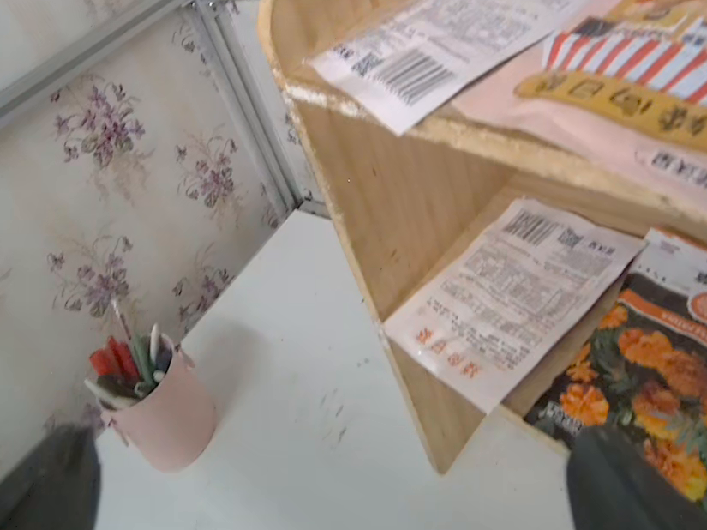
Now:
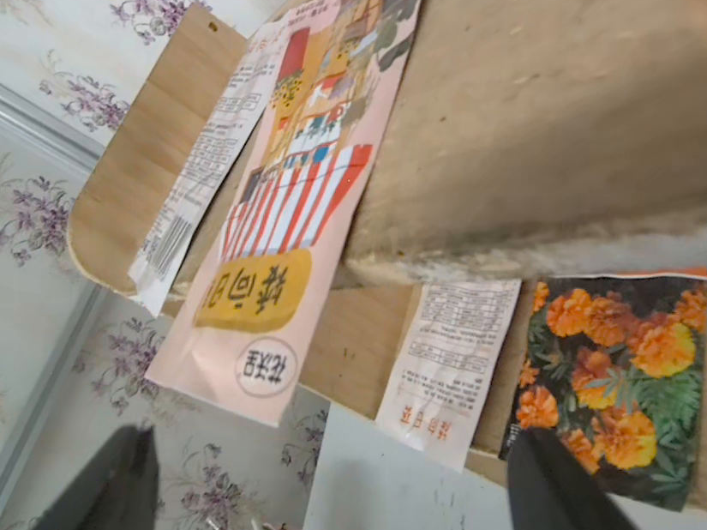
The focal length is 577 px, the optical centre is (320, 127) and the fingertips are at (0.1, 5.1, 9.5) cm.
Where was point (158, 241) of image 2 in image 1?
[379, 60]
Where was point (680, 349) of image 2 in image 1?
out of view
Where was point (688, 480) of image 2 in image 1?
out of view
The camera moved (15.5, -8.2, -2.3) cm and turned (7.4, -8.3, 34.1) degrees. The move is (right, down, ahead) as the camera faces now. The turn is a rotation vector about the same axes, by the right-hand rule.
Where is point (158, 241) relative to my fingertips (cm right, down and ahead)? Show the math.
Same point in image 1: (379, 60)
Lens distortion: small
Corrected for the turn = (379, 60) rotated by (-7.4, 8.3, -34.1) degrees = (432, 84)
Disparity in x = 432 - 158 = 274 px
Pixels from centre = 432 - 320 = 112 px
Depth = (focal length × move right - pixels from centre × move ahead) / disparity = (577 × 15.5 - 112 × (-2.3)) / 274 = (8943.5 - (-257.6)) / 274 = 9201.1 / 274 = 33.6 cm
Right of the camera ≈ -9.5 cm
Down from the camera ≈ 6.2 cm
Offset = (right, down, depth) - fingertips = (-9.5, 6.2, 33.6) - (0.1, 5.1, 9.5) = (-9.6, 1.1, 24.1) cm
Is that point where the fingertips would close? no
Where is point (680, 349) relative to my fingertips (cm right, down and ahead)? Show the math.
Same point in image 1: out of view, so can't triangulate
Depth by eye ≈ 28.0 cm
Right of the camera ≈ 17.5 cm
Down from the camera ≈ 10.0 cm
Offset = (right, down, depth) - fingertips = (17.5, 10.0, 28.0) - (0.1, 5.1, 9.5) = (17.4, 4.9, 18.5) cm
Is that point where the fingertips would close? no
